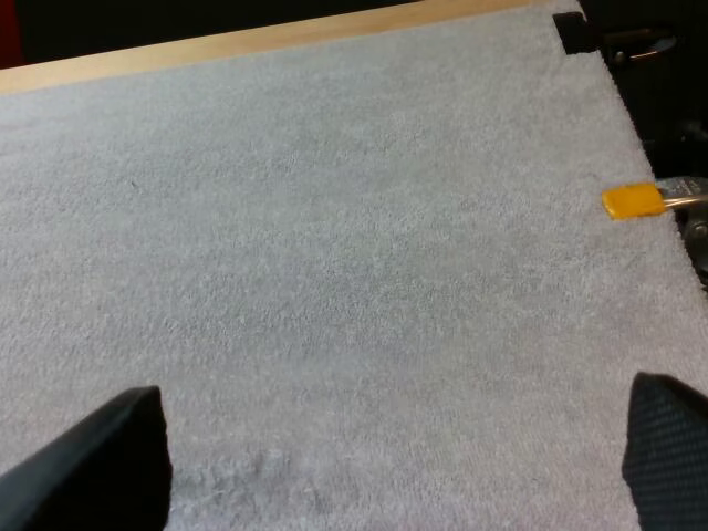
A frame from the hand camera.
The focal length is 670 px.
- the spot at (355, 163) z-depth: 20.1 in
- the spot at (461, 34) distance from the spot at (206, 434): 15.7 in
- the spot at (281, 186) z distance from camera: 20.1 in
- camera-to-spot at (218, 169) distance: 20.9 in
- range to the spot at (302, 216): 19.3 in
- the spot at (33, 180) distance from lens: 22.2 in
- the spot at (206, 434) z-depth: 15.2 in
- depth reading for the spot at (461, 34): 23.0 in
